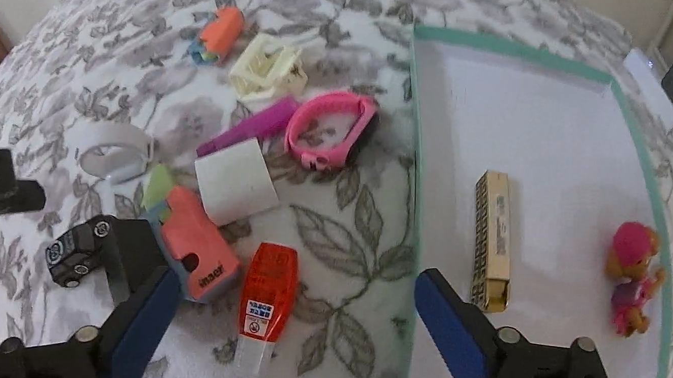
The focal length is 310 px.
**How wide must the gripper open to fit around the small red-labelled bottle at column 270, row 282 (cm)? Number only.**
2.6

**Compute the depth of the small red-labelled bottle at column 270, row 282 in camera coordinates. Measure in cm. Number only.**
15.4

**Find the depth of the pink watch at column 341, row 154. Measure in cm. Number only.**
18.6

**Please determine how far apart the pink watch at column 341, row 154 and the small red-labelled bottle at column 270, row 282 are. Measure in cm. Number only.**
8.5

